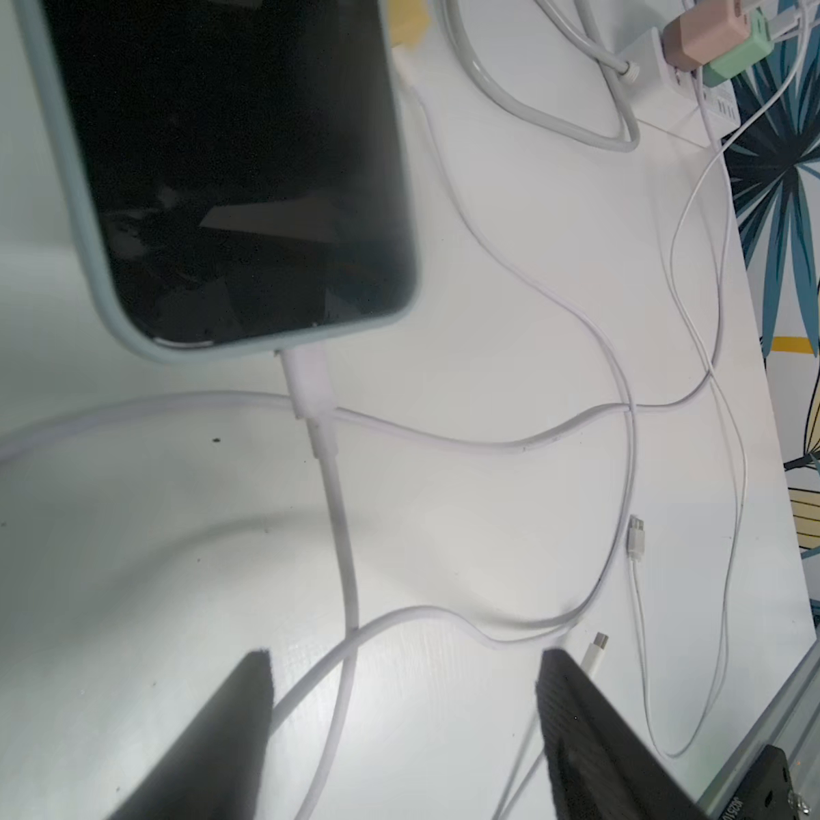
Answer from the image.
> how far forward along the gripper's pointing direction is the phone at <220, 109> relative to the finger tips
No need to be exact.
4 centimeters
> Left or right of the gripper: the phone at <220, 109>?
left
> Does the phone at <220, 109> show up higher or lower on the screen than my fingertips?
higher
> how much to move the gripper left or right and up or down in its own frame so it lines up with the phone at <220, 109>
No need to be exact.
3 centimeters left, 10 centimeters up
